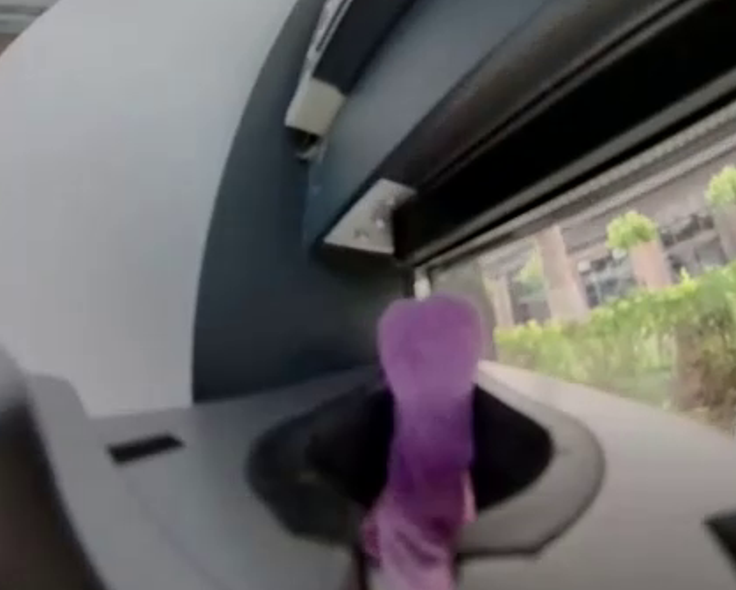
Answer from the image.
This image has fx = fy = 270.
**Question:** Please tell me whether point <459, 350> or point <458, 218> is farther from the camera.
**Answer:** point <458, 218>

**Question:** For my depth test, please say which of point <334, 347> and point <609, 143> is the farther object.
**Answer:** point <334, 347>

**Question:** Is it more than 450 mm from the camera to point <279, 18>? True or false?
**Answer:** false

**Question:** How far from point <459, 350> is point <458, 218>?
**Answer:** 65 mm

